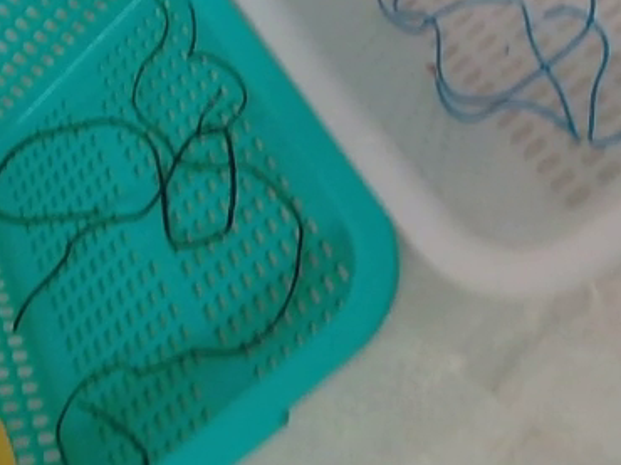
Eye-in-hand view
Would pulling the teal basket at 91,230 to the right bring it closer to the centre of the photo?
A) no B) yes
B
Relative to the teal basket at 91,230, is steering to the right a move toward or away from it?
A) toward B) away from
B
